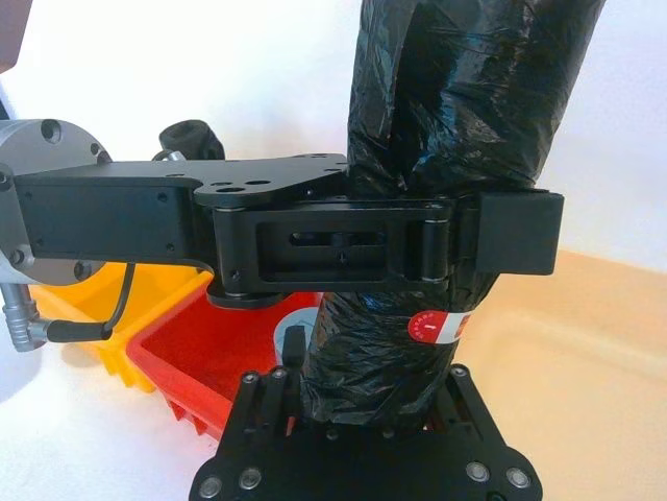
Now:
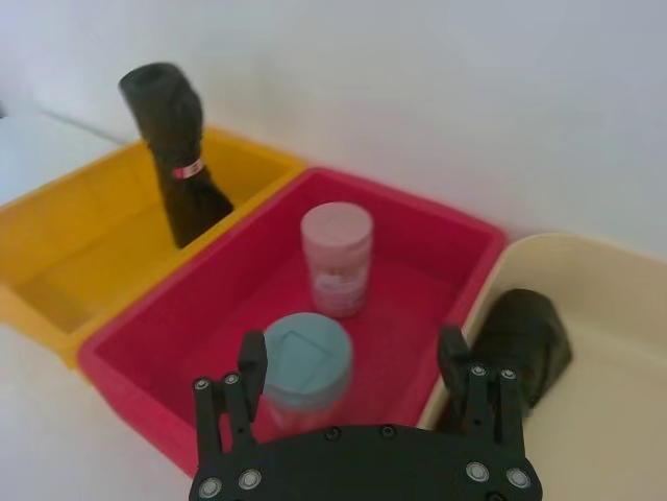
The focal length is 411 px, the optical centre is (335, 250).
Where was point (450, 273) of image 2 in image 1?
hidden
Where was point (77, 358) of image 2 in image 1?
[127, 351]
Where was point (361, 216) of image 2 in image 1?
hidden
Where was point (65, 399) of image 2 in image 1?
[107, 399]
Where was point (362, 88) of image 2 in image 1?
hidden
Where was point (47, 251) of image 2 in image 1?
[87, 280]
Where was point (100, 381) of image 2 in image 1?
[147, 366]
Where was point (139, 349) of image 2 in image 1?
[174, 348]
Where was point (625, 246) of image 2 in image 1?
[580, 250]
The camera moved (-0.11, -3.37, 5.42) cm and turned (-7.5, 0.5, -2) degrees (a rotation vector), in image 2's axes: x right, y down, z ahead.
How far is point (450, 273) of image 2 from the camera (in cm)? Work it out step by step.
Same point in image 1: hidden, so can't triangulate
Depth by eye ≈ 34.2 cm
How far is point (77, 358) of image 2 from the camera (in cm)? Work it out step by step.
Same point in image 1: (127, 351)
Lens distortion: small
With the camera's turn undone = (127, 351) rotated by (7.5, -0.5, 2) degrees = (125, 289)
Disparity in y = 289 − 358 = -69 px
Pixels from centre = 289 − 250 = 39 px
Depth = (focal length × move down − pixels from centre × move ahead) / disparity = (411 × (-3.37) − 39 × 5.42) / (-69) = (-1385.07 − 211.38) / (-69) = -1596.45 / (-69) = 23.1 cm
